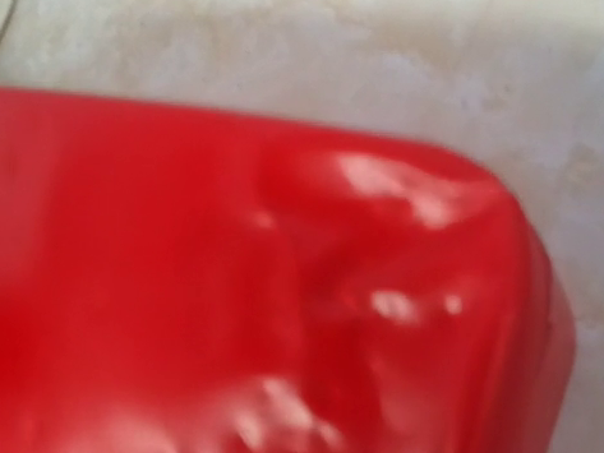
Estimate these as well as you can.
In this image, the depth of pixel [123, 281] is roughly 12 cm.
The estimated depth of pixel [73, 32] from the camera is 25 cm.
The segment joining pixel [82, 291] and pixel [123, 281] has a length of 1 cm.
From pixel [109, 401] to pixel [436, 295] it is 6 cm.
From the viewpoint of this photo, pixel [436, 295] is 10 cm away.
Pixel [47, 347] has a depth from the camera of 12 cm.
